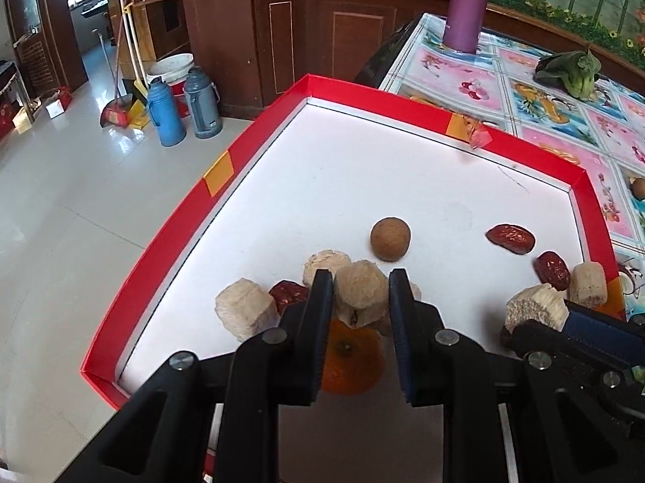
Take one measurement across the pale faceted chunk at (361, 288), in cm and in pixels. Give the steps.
Real size ≈ 2.7 cm
Edges: (361, 259), (361, 327)
Size in the image = 327 − 259 = 68 px
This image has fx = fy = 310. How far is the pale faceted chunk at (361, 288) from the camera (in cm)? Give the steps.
Depth = focal length × real size ÷ size in the image = 310 × 2.7 ÷ 68 = 12.3 cm
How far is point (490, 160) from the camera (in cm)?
24.3
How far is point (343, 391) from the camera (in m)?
0.103
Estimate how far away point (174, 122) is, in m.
1.313
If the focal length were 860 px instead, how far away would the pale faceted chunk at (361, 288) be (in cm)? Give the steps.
Depth = focal length × real size ÷ size in the image = 860 × 2.7 ÷ 68 = 34.1 cm
